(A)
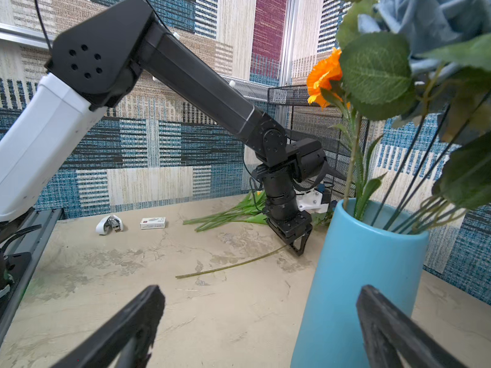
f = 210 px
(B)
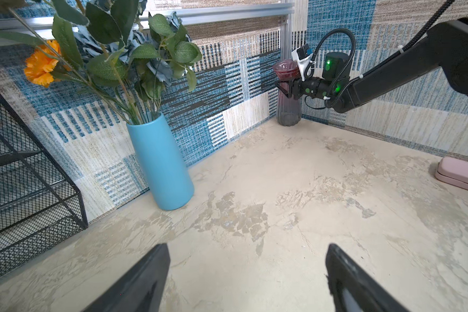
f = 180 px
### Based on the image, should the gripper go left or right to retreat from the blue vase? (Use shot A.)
left

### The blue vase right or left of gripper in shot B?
left

